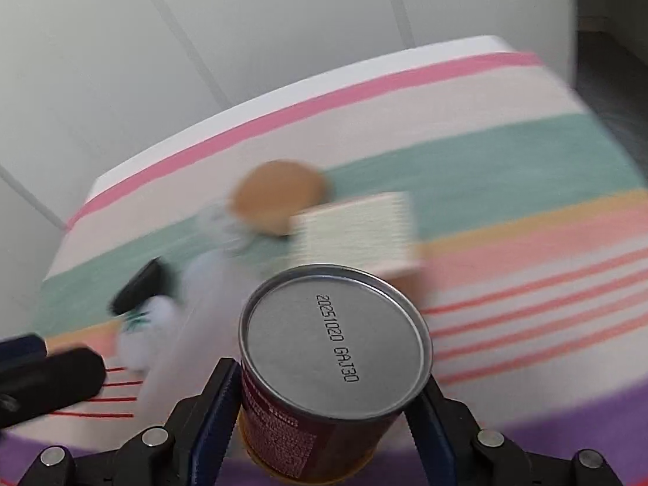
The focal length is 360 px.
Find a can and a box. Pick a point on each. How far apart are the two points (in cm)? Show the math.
Can: pixel (333, 367), depth ≈ 9.0 cm
Box: pixel (355, 234), depth ≈ 15.5 cm
Offset in the image plane ≈ 4.3 cm
Depth offset = 15.5 − 9.0 = 6.5 cm
Distance = √(offset in the image plane² + depth offset²) = √(4.3² + 6.5²) = 7.8 cm
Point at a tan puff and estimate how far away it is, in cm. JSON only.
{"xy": [278, 192], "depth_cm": 23.5}
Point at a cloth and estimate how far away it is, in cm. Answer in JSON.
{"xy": [580, 269], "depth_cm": 15.7}
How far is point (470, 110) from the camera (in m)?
0.246
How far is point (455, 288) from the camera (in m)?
0.181
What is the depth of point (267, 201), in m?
0.234
